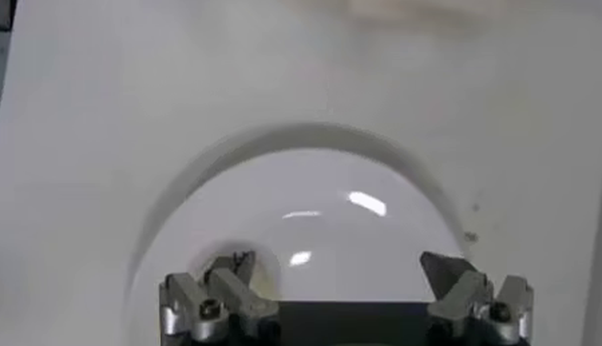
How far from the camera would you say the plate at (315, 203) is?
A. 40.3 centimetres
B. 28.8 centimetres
A
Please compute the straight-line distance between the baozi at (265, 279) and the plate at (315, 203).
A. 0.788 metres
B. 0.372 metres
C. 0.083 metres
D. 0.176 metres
C
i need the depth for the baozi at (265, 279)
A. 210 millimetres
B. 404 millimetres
B
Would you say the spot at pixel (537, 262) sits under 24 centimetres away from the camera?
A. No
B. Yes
A
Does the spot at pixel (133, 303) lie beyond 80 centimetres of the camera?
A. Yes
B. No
B
